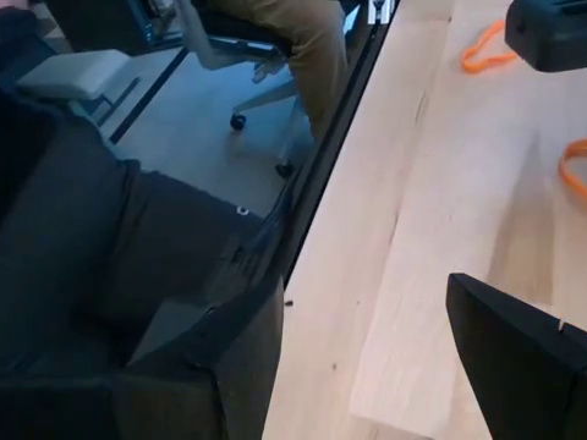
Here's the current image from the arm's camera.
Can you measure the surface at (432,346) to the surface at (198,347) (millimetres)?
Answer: 144 millimetres.
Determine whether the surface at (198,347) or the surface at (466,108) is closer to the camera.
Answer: The surface at (198,347).
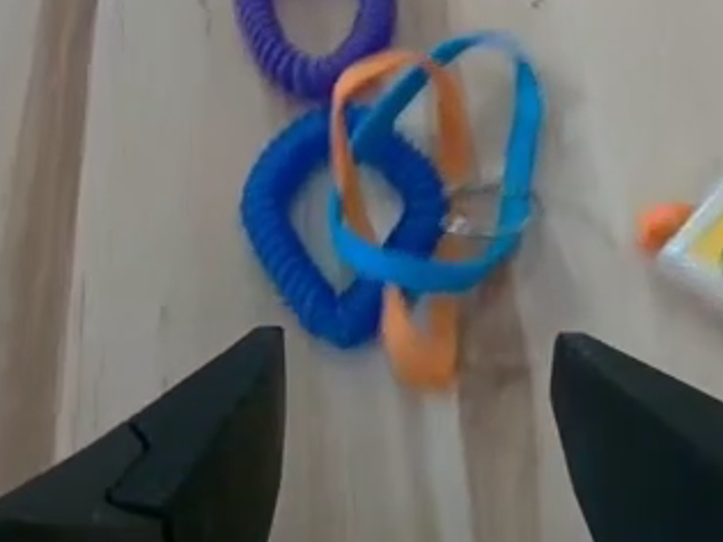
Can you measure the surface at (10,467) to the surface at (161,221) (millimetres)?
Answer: 64 millimetres.
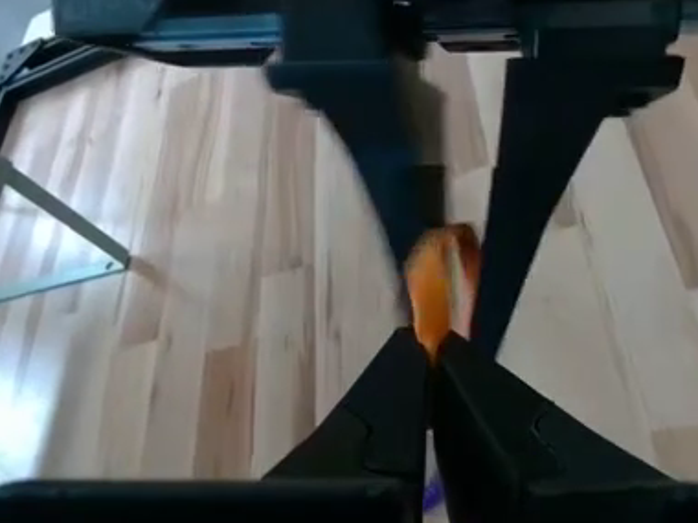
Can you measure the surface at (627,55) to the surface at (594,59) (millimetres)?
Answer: 6 millimetres.
